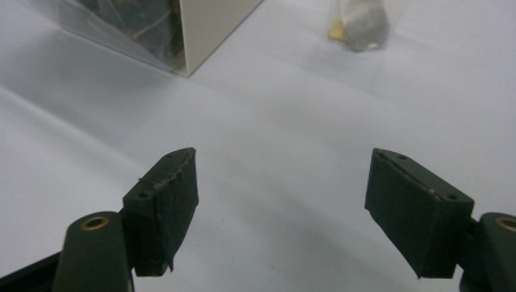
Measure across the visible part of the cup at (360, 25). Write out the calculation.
Physical span: about 3.0 cm
Edge pixels: (342, 25), (387, 25)
Span in the image = 387 - 342 = 45 px
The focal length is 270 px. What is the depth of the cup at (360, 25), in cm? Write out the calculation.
Depth = focal length * physical span / span in the image = 270 * 3.0 / 45 = 18.0 cm
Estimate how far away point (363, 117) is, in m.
0.166
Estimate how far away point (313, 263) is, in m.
0.121
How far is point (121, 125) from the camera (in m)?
0.161
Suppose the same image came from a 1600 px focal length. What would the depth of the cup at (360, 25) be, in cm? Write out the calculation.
Depth = focal length * physical span / span in the image = 1600 * 3.0 / 45 = 106.7 cm
